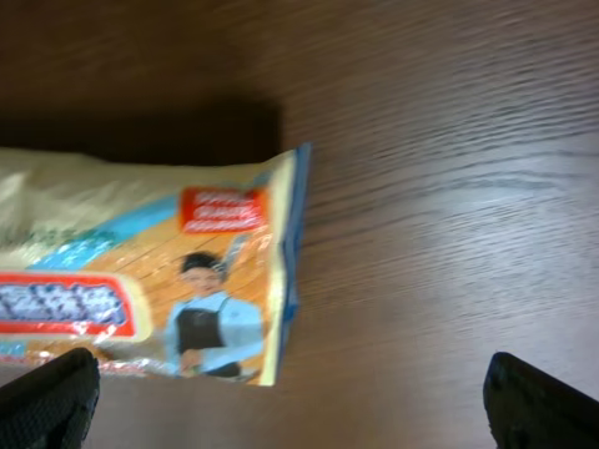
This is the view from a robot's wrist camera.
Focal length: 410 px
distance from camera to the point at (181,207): 13.9 cm
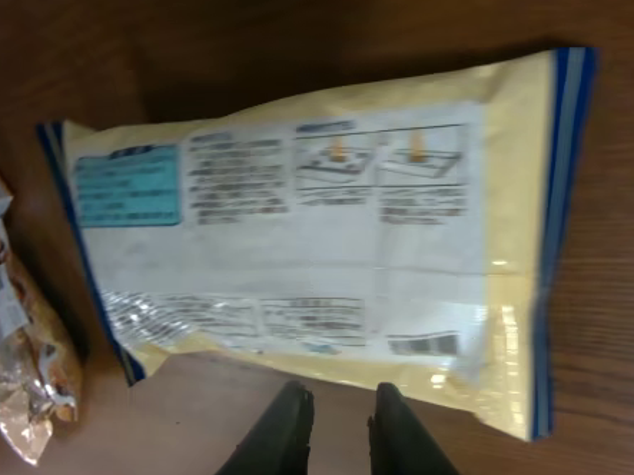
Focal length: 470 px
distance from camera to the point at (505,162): 14.4 cm
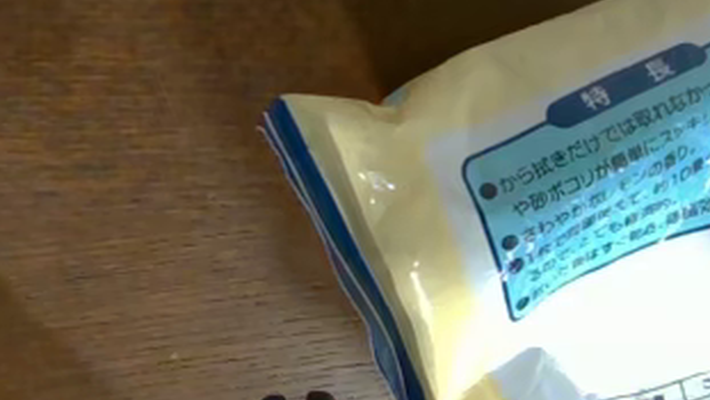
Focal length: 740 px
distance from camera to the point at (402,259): 11.7 cm
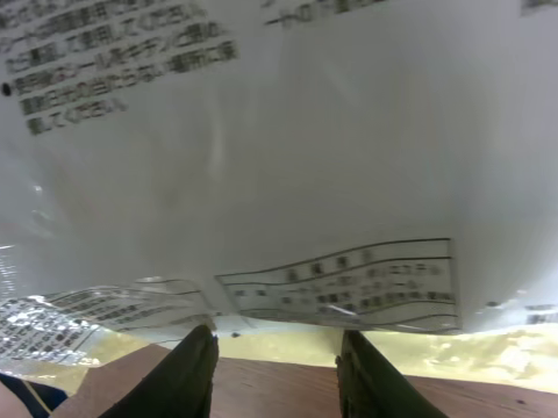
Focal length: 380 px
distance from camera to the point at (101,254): 8.0 cm
